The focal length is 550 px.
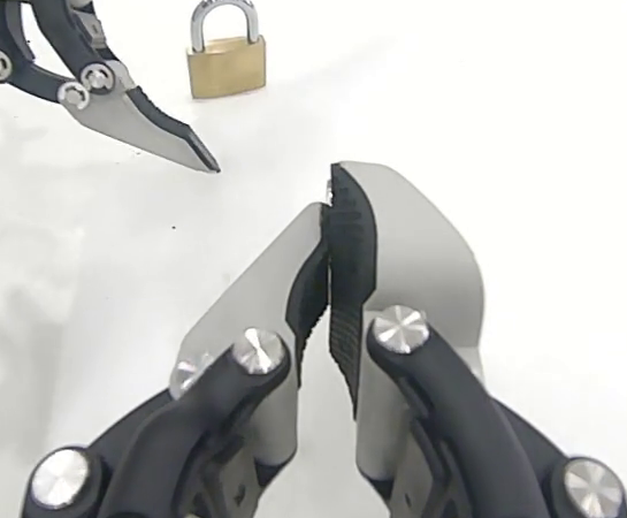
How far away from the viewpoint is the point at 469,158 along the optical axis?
0.302 meters

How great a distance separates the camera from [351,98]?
32.3cm

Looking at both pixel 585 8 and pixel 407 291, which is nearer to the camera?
pixel 407 291

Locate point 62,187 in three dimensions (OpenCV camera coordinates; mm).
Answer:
(-126, -36, 273)

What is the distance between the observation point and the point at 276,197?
278 millimetres

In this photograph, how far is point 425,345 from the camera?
0.279 ft

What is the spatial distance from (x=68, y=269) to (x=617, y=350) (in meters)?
0.248

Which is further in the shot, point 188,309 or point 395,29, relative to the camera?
point 395,29

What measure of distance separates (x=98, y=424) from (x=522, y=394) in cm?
17.0

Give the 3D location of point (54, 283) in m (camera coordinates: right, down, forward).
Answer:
(-0.114, 0.011, 0.243)

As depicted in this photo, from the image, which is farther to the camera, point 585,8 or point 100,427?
point 585,8

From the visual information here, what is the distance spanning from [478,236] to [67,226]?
0.201 meters

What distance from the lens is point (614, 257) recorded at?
27.3 centimetres

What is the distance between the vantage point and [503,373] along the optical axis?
23.6 cm

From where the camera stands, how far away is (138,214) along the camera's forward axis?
266 millimetres

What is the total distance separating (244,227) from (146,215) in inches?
1.92

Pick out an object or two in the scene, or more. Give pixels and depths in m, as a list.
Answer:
- brass padlock (224, 52): 0.295 m
- white table (593, 196): 0.293 m

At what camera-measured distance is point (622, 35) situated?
0.384 metres
